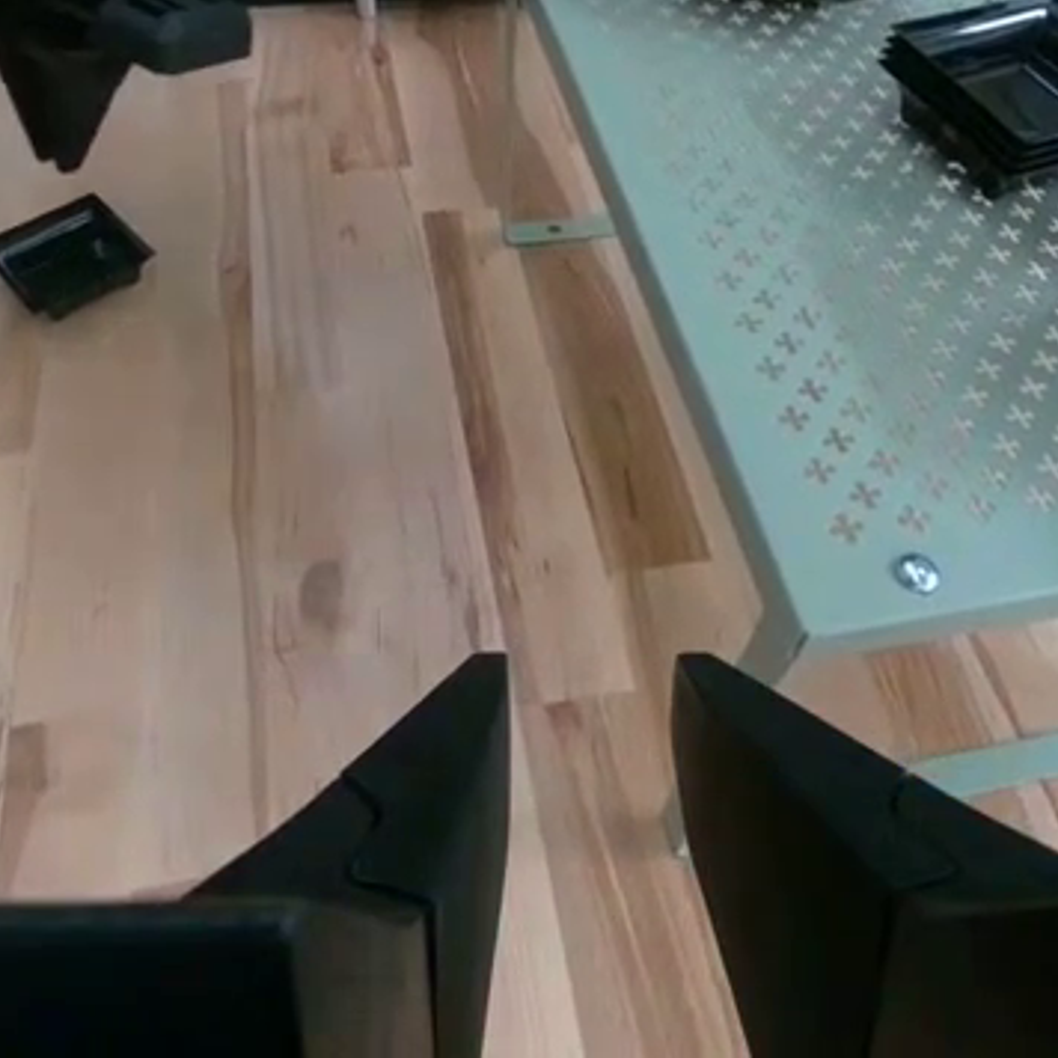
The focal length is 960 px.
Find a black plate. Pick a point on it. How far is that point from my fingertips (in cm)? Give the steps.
Where the fingertips would meet: pixel (604, 687), depth ≈ 10.9 cm
Black plate: pixel (66, 257), depth ≈ 45.2 cm
Ahead = object depth − fingertip depth = 45.2 − 10.9 = 34.3 cm
Right of the fingertips ≈ -22.1 cm
Down from the fingertips ≈ -14.4 cm
Total distance = √(ahead² + right² + down²) = √(34.3² + (-22.1)² + (-14.4)²) = 43.3 cm
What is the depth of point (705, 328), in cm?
24.3
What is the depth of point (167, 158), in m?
0.522
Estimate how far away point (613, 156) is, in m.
0.282
